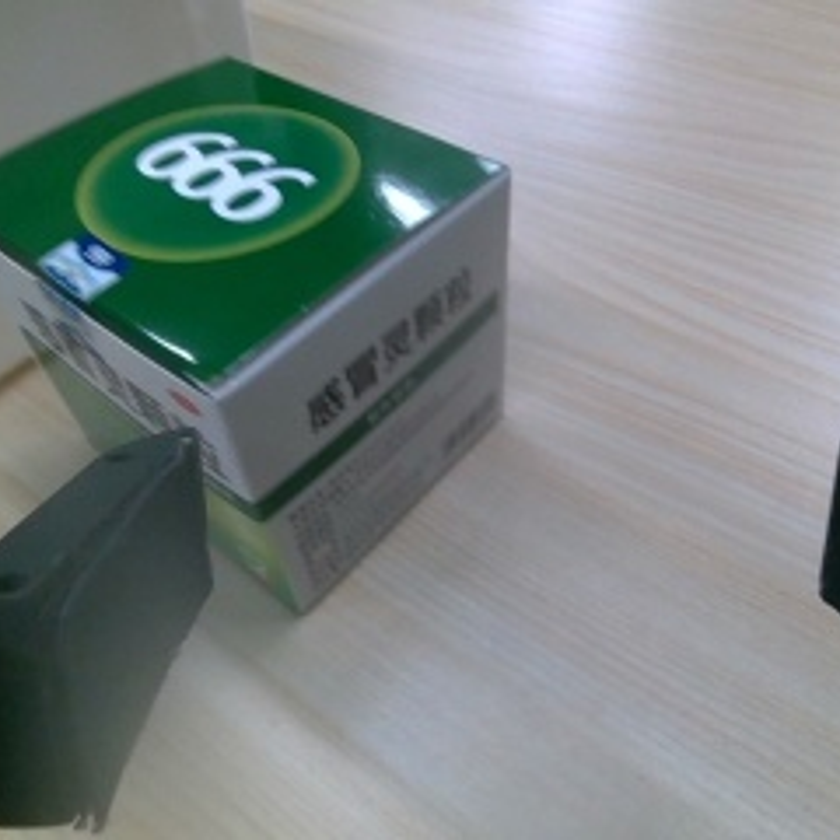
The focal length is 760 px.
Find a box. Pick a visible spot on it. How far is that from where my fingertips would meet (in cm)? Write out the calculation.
Where the fingertips would meet: at (506, 463), depth ≈ 11.2 cm
Box: at (246, 299), depth ≈ 12.5 cm
Ahead = object depth - fingertip depth = 12.5 - 11.2 = 1.3 cm
Right of the fingertips ≈ -4.2 cm
Down from the fingertips ≈ -2.6 cm
Total distance = √(ahead² + right² + down²) = √(1.3² + (-4.2)² + (-2.6)²) = 5.1 cm
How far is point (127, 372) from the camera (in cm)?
13.2
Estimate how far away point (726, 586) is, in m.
0.173
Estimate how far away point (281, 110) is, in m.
0.165
